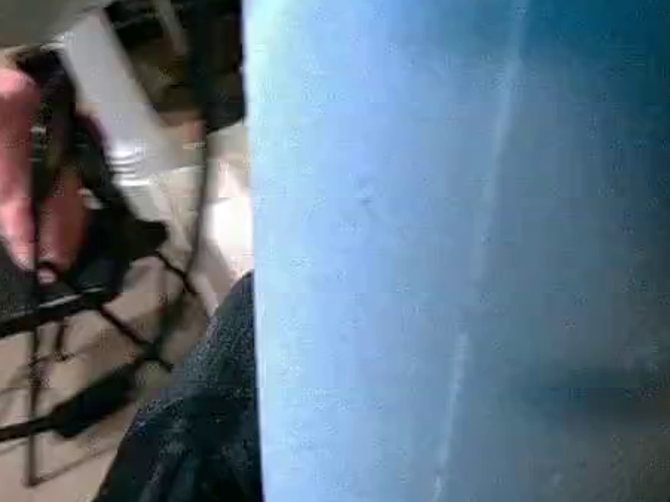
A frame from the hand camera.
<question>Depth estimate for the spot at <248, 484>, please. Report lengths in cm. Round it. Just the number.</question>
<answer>7</answer>
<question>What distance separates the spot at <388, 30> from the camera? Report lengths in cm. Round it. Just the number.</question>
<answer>4</answer>
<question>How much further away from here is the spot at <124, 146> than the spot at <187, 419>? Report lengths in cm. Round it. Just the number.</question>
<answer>41</answer>
